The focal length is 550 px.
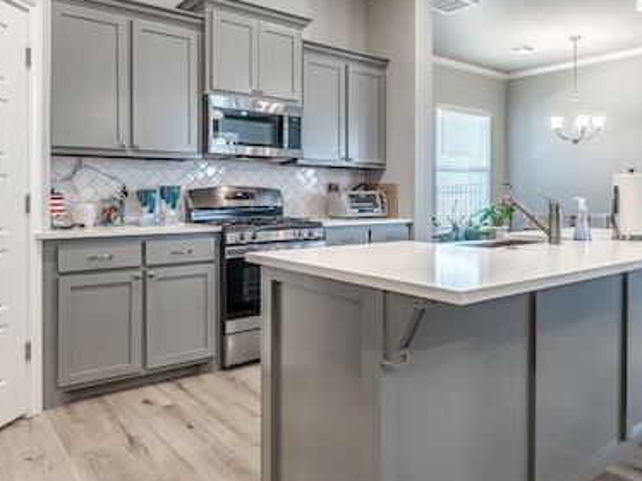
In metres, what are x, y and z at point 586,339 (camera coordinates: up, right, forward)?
(-0.40, 1.07, 2.13)

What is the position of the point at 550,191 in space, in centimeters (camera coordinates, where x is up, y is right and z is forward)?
(70, 326, 742)

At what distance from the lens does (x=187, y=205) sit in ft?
13.4

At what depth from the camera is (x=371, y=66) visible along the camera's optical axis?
4.74 meters

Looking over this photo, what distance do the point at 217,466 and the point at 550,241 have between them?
176 cm

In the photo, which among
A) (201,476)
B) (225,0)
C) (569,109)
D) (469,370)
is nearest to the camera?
(469,370)

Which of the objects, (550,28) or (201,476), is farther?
(550,28)

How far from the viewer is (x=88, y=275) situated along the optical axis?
3.21 m

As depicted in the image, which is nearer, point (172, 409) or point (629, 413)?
point (629, 413)

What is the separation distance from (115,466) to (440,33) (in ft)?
17.5

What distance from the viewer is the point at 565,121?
23.4 ft

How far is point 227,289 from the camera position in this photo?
367 centimetres

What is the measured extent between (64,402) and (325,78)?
115 inches

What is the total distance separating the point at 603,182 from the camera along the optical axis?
6797 millimetres

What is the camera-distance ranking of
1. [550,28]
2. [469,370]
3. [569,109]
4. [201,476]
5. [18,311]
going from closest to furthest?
1. [469,370]
2. [201,476]
3. [18,311]
4. [550,28]
5. [569,109]

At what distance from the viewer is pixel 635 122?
636 centimetres

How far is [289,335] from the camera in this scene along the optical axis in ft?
6.16

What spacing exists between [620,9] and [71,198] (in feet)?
16.9

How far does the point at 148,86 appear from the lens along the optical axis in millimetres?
3670

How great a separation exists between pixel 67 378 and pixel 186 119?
175 centimetres

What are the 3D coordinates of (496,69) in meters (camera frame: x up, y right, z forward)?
(2.51, 2.59, 7.62)

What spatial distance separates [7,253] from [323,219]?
2410 mm

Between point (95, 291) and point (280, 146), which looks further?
point (280, 146)
